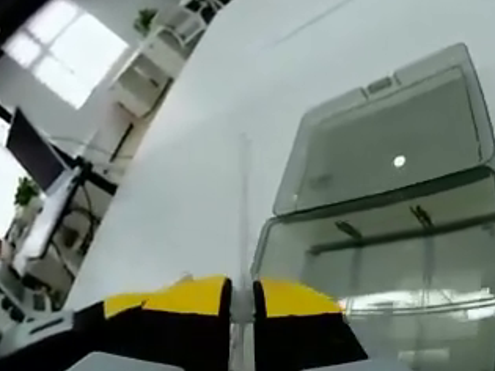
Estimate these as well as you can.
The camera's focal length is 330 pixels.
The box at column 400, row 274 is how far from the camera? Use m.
About 0.190m
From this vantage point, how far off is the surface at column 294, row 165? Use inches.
About 10.9in
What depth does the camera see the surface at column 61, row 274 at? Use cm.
About 251.5cm
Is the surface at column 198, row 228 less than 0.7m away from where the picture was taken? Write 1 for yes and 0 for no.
1
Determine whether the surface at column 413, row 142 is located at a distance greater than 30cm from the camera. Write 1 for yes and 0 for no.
0
